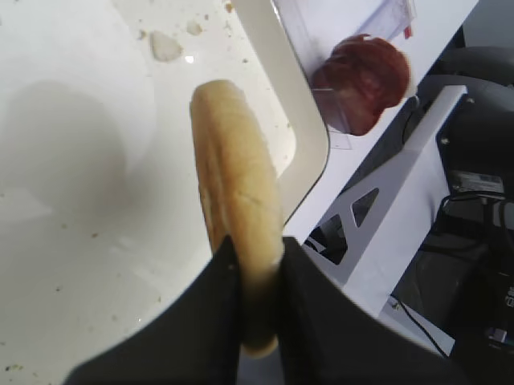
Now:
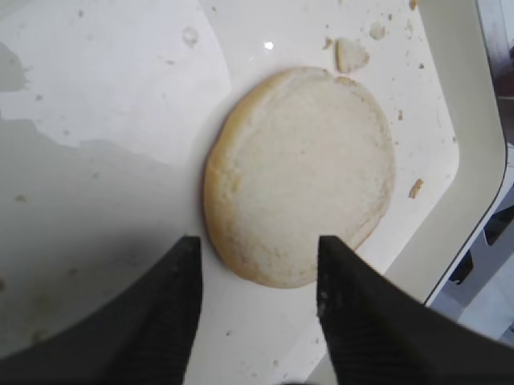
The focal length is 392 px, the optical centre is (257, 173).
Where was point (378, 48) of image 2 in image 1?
[197, 43]
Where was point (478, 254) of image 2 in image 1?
[351, 236]
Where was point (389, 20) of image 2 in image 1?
[206, 20]
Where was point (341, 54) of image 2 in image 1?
[156, 45]
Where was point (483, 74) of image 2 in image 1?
[296, 69]
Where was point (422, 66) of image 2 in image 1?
[245, 61]
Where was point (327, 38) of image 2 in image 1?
[141, 31]
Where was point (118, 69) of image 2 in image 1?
out of view
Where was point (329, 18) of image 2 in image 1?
[142, 14]
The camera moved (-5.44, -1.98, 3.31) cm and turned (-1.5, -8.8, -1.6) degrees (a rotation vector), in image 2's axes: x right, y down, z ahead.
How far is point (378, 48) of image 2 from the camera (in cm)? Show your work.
Same point in image 1: (197, 43)
Lens distortion: small
With the camera's turn undone = (197, 43) rotated by (1.5, 8.8, 1.6) degrees = (261, 32)
Parallax in x = 261 - 378 = -117 px
Pixels from centre = 261 - 257 = 4 px
Depth = (focal length · move right - pixels from centre · move ahead) / parallax = (392 · (-5.44) - 4 · 3.31) / (-117) = (-2132.48 - 13.24) / (-117) = -2145.72 / (-117) = 18.3 cm
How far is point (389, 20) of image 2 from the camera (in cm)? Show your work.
Same point in image 1: (206, 20)
Lens distortion: small
With the camera's turn undone = (206, 20) rotated by (1.5, 8.8, 1.6) degrees = (271, 9)
Parallax in x = 271 - 389 = -118 px
Pixels from centre = 271 - 257 = 14 px
Depth = (focal length · move right - pixels from centre · move ahead) / parallax = (392 · (-5.44) - 14 · 3.31) / (-118) = (-2132.48 - 46.34) / (-118) = -2178.82 / (-118) = 18.5 cm
